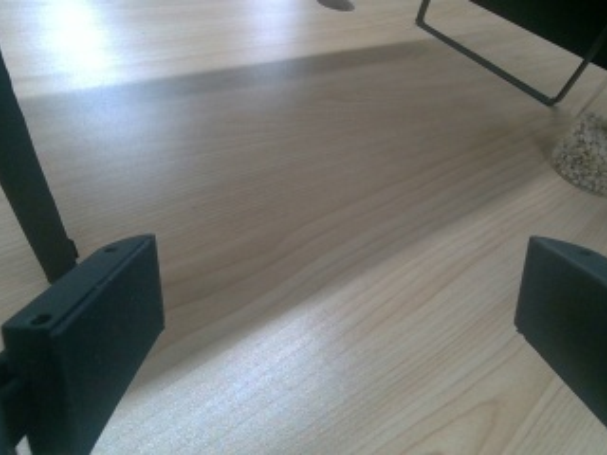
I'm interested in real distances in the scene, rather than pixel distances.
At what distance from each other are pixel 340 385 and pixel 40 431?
11.8 cm

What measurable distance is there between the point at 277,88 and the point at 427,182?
0.136 meters

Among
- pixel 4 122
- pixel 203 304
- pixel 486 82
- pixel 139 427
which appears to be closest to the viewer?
pixel 4 122

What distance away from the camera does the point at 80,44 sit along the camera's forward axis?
0.313 m

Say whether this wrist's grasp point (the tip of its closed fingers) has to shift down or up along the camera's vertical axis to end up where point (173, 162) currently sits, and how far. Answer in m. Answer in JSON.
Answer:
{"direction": "up", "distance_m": 0.045}

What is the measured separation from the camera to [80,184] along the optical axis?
0.699 feet

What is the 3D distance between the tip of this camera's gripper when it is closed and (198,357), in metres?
0.081

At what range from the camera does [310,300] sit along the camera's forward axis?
0.186 m

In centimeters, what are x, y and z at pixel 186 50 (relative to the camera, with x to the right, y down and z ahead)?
(-9.5, -14.4, 33.3)

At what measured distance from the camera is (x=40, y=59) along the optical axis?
0.949 feet

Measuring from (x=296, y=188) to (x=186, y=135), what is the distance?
0.259ft

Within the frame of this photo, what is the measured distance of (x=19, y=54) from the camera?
0.290m

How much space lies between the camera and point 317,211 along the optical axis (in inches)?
8.97

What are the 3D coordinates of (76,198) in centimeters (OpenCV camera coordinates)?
(-11.4, -1.5, 20.6)

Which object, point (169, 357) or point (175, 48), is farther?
point (175, 48)

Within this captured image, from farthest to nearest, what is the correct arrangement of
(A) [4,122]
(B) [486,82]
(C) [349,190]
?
(B) [486,82] → (C) [349,190] → (A) [4,122]

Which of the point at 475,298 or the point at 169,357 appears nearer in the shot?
the point at 169,357

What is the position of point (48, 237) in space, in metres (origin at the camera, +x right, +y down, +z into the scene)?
(-0.092, 0.004, 0.148)

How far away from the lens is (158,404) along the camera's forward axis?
145 millimetres

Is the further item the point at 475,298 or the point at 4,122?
the point at 475,298

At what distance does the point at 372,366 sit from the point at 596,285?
4.13 inches

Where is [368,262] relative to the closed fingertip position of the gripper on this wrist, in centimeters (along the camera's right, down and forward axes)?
(2.3, 1.0, 9.4)

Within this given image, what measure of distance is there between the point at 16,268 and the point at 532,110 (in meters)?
0.393

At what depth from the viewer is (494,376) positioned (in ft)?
0.572

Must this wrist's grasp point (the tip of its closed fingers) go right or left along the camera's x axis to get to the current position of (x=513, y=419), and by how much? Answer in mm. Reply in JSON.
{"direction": "right", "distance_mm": 74}

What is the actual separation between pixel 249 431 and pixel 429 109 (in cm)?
27.9

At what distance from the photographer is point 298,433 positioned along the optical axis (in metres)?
0.146
